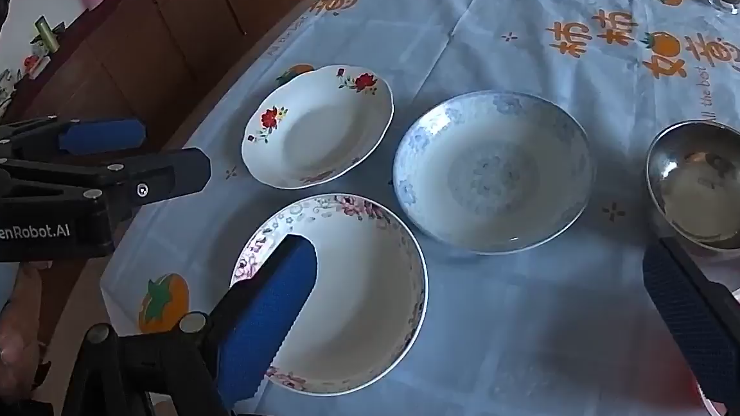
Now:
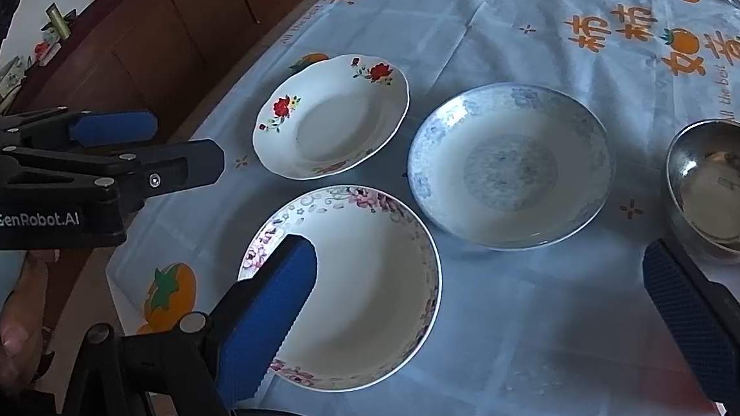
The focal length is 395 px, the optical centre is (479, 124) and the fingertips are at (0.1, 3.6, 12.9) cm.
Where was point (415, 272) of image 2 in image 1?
[402, 277]
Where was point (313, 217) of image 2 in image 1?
[302, 226]
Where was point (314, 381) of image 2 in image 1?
[306, 386]
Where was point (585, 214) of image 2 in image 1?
[567, 217]
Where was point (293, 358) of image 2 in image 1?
[286, 363]
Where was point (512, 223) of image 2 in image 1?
[496, 228]
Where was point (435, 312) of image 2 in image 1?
[422, 316]
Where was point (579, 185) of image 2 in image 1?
[561, 189]
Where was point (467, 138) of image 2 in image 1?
[451, 145]
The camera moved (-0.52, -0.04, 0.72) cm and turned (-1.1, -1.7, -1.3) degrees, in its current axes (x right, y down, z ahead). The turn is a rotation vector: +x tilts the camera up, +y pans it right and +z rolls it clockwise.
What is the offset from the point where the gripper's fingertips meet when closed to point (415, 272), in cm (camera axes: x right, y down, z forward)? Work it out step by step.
Match in image 1: (402, 277)
Lens distortion: small
With the camera's turn undone = (402, 277) rotated by (1.1, 1.7, 1.3) degrees = (411, 266)
Parallax in y = 266 - 272 = -6 px, too small to triangulate
Depth ≈ 28.8 cm
Right of the camera ≈ -4.9 cm
Down from the camera ≈ 11.5 cm
Offset = (right, down, depth) - fingertips = (-4.9, 11.5, 28.8) - (0.1, 3.6, 12.9) = (-5.0, 7.9, 15.9) cm
Between the fingers? no
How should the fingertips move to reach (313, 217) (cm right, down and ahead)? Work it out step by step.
Match in image 1: (302, 226)
Lens distortion: too large to triangulate
Depth ≈ 32.1 cm
Right of the camera ≈ -14.6 cm
Down from the camera ≈ 8.3 cm
Offset = (right, down, depth) - fingertips = (-14.6, 8.3, 32.1) - (0.1, 3.6, 12.9) = (-14.7, 4.7, 19.2) cm
Between the fingers? no
